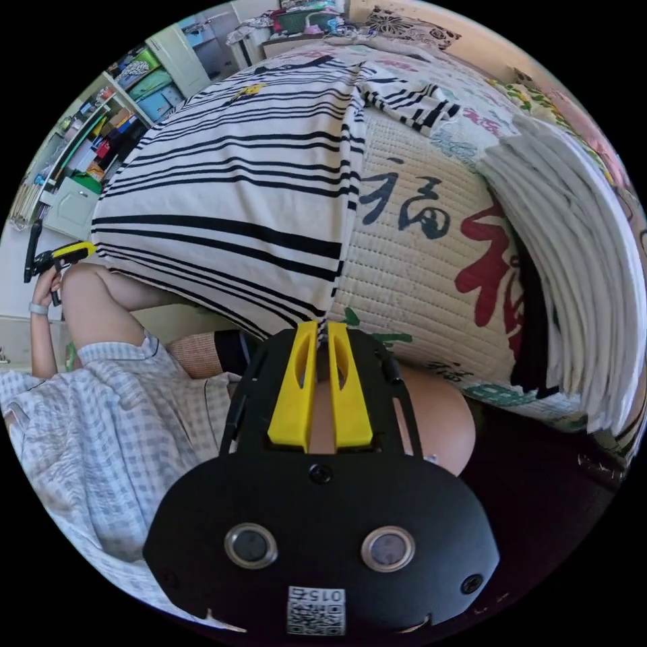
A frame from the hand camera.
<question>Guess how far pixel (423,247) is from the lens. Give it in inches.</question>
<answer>5.9 in</answer>
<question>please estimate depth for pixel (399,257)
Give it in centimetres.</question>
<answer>15.5 cm</answer>
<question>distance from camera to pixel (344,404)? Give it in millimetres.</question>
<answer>70 mm</answer>
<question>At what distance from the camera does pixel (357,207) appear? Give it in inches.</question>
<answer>6.1 in</answer>
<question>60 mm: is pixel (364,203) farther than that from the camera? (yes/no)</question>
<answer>Yes</answer>
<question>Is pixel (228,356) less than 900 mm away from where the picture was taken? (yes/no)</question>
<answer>Yes</answer>
